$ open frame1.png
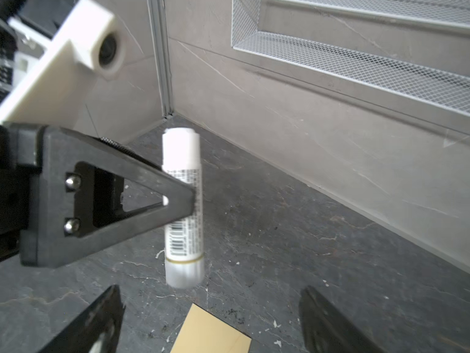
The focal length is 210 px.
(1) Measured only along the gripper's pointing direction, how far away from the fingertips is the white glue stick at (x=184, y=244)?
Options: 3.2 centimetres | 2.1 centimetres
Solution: 3.2 centimetres
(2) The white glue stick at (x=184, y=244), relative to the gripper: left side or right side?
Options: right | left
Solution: left
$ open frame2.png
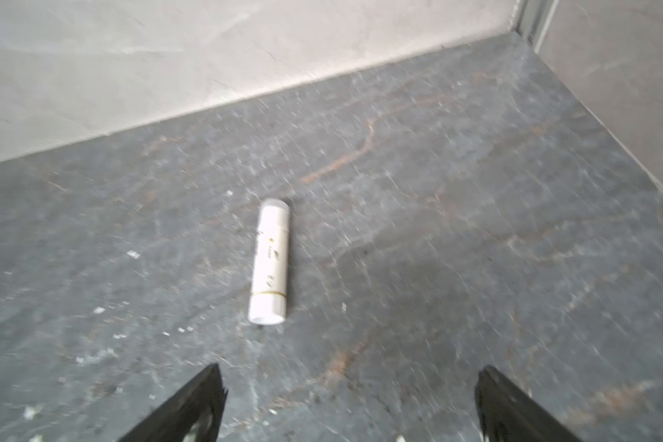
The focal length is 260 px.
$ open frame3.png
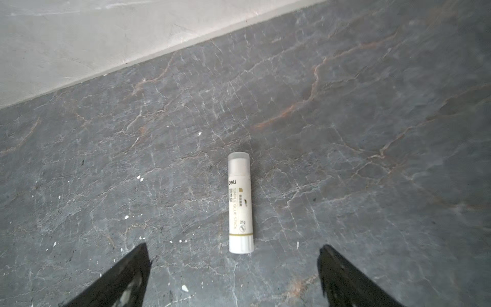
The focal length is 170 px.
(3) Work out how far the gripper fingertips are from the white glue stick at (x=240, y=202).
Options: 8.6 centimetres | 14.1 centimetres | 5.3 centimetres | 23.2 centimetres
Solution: 8.6 centimetres
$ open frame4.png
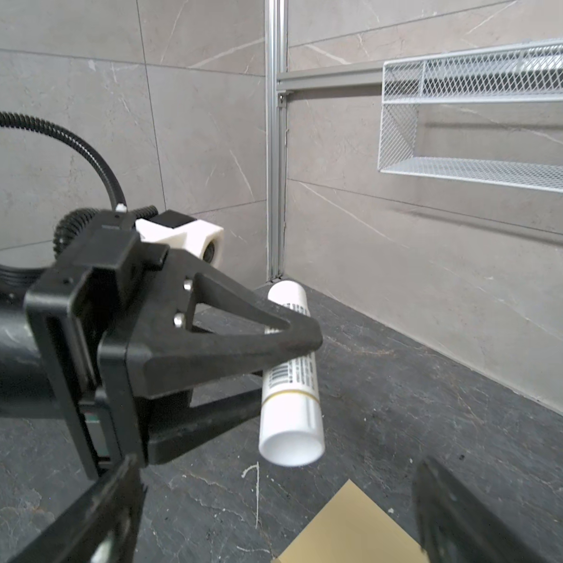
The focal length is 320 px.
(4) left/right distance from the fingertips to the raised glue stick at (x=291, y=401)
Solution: 0.6 centimetres to the right.
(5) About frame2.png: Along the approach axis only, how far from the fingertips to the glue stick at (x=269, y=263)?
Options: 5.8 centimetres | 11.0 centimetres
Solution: 11.0 centimetres
